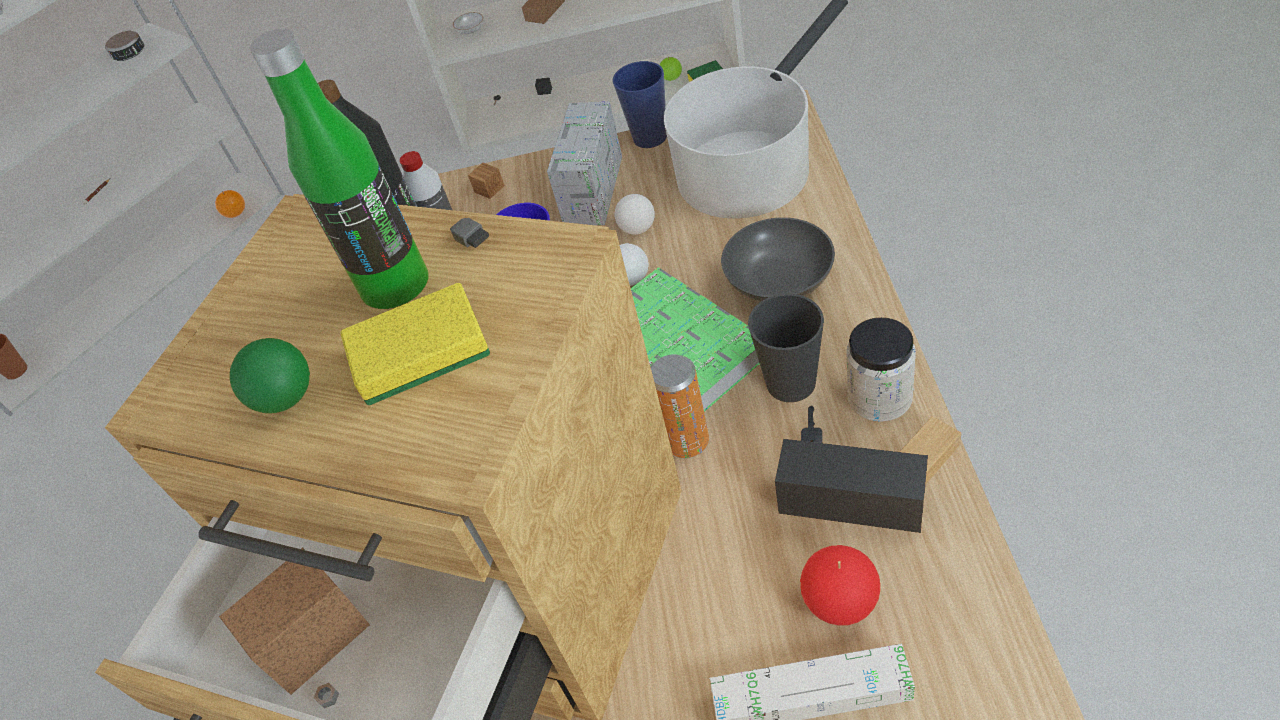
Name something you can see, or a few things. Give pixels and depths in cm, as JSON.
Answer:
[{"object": "cup", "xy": [787, 330], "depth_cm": 118.6}, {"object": "can", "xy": [681, 404], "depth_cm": 108.3}]

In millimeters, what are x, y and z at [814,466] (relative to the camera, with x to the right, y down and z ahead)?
(184, 112, 1051)

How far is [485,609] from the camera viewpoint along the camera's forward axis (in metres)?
0.773

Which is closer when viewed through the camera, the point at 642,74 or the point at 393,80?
the point at 642,74

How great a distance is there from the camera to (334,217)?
0.743 meters

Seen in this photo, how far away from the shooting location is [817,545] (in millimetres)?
1065

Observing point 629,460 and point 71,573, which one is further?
point 71,573

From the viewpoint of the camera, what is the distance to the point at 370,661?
0.829 metres

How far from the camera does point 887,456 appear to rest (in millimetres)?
1044

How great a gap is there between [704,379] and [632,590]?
28.9cm

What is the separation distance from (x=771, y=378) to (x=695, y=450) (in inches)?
4.80

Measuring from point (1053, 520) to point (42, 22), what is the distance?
3970mm

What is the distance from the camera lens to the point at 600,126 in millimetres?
1430

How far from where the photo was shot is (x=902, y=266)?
2.270m

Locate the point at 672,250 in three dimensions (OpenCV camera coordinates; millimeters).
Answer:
(45, -153, 1392)

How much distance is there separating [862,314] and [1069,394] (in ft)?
3.032

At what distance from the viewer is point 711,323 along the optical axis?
125.0cm

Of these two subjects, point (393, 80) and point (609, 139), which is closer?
point (609, 139)
